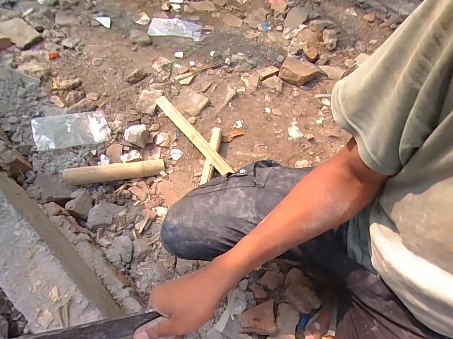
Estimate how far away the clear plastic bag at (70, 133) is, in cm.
81.7
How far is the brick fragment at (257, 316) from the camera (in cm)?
60.8
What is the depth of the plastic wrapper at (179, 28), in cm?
117.8
